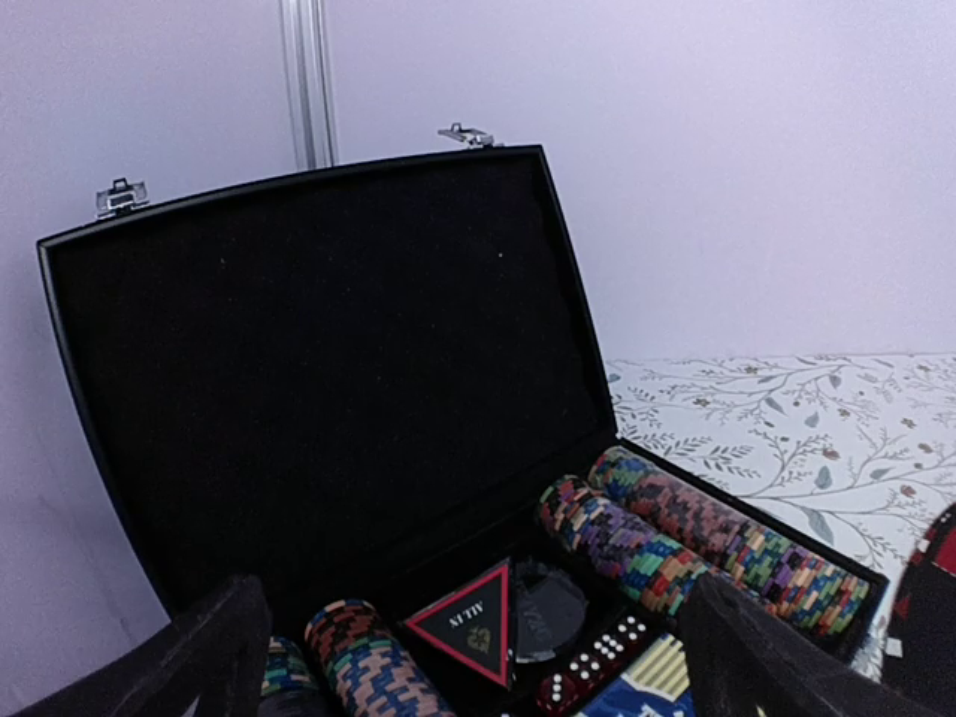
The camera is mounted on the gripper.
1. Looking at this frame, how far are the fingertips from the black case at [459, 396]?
7.6 in.
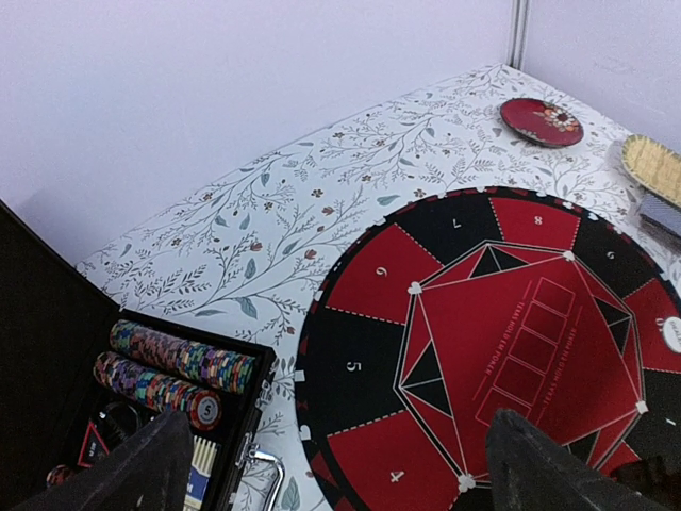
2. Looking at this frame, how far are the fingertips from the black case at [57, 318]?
14.8 in.
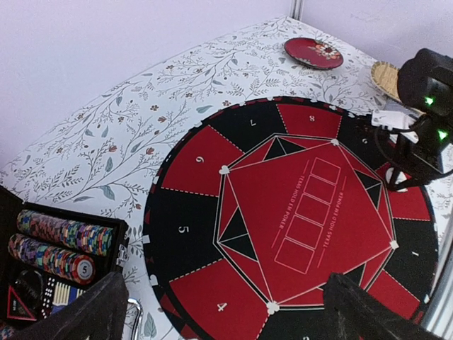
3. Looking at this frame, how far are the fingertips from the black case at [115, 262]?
8.9 in.
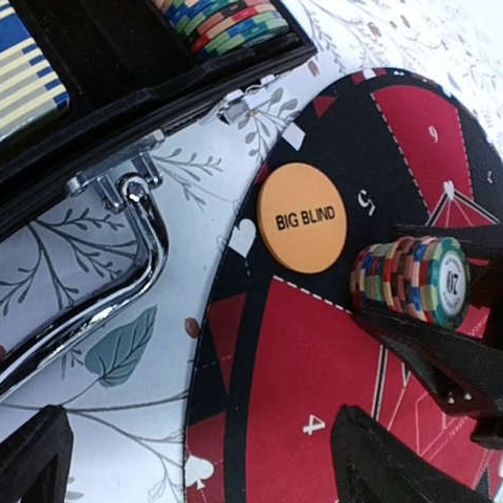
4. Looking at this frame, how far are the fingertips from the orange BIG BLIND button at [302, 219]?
3.7 in.
